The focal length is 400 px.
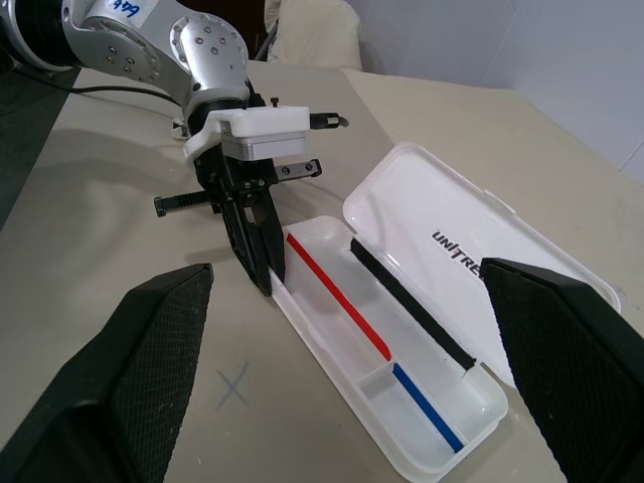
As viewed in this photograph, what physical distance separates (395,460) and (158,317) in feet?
0.63

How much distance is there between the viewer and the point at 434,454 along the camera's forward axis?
0.735 feet

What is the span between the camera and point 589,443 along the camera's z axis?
0.06m

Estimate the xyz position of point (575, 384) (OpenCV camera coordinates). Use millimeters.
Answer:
(44, 24, 66)

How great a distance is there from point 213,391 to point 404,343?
0.13m

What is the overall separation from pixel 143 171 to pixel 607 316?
354mm

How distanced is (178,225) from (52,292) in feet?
0.31

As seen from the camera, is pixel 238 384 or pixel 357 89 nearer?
pixel 238 384

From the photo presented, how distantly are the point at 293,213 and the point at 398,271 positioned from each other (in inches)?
4.16

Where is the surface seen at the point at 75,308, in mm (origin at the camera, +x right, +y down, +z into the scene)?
(-143, 40, 234)

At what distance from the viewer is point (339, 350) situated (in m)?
0.26

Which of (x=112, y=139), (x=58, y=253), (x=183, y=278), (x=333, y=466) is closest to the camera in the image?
(x=183, y=278)

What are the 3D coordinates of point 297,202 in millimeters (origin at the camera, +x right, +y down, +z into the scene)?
(-17, -35, 365)

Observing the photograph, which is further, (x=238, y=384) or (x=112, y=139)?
(x=112, y=139)

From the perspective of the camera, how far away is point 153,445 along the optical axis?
0.221 ft

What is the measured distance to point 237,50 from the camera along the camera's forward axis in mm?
284

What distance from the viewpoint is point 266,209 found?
284 mm

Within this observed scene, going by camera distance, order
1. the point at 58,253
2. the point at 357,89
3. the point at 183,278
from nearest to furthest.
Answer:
the point at 183,278
the point at 58,253
the point at 357,89

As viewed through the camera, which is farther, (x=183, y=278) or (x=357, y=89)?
(x=357, y=89)

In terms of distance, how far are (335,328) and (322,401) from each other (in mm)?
59

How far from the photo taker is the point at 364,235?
32.9cm

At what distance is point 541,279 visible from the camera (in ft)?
0.25

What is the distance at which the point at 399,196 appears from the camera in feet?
1.06
